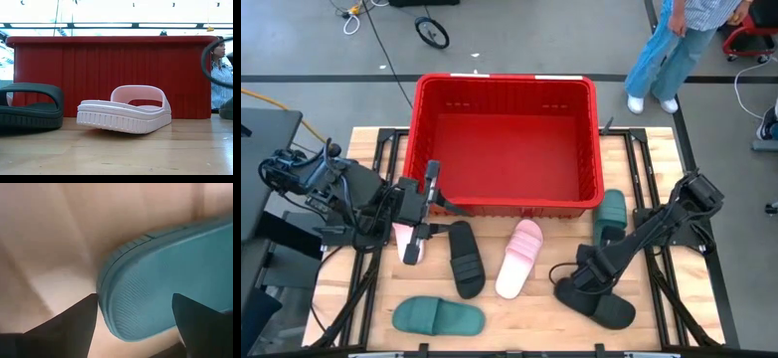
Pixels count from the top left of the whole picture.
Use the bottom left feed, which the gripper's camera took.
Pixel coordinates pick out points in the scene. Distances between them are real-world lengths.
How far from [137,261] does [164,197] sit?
5.0cm

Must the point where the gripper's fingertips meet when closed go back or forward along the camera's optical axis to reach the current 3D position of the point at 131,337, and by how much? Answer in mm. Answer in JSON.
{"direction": "forward", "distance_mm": 26}

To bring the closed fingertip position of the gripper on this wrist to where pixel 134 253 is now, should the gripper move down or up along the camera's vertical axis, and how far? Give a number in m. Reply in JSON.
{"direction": "up", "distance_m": 0.031}

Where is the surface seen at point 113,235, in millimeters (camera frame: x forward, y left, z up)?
(112, 2, 25)

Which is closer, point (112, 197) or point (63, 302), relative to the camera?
point (112, 197)

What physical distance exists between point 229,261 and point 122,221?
10.4cm

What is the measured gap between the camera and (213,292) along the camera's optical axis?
0.483 feet

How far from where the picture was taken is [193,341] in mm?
80

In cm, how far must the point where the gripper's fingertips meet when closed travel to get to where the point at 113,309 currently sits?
2.0

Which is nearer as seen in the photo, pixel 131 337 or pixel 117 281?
pixel 117 281

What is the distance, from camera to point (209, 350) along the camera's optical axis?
0.07 metres

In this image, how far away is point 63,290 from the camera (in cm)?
12.1

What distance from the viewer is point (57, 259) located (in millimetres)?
109

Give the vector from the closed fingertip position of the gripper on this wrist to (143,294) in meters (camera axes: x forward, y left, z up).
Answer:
(0.012, -0.006, 0.001)

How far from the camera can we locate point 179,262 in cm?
11.9

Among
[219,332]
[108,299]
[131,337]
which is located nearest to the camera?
[219,332]

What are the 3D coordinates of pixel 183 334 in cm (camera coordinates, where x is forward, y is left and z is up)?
(9.0, -3.9, -3.8)

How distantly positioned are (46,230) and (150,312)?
0.329ft

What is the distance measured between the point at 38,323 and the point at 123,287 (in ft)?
0.25

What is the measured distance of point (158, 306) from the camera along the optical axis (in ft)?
0.43

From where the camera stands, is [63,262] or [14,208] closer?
[14,208]

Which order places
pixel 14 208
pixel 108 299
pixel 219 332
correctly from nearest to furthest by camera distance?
1. pixel 219 332
2. pixel 14 208
3. pixel 108 299

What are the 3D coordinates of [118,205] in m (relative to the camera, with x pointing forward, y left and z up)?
(0.103, -0.002, 0.043)

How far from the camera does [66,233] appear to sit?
10.2cm

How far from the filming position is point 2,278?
0.341ft

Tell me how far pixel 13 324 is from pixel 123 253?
0.10 meters

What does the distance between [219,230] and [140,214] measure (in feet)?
0.19
